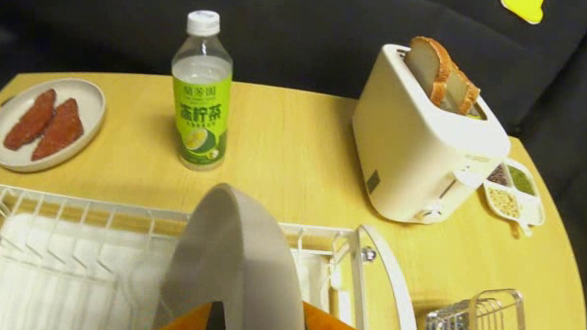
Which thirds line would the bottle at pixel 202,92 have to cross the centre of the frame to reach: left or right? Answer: right
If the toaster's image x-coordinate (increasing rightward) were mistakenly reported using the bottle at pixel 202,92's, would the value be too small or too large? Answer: too small
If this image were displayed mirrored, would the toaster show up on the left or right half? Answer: left
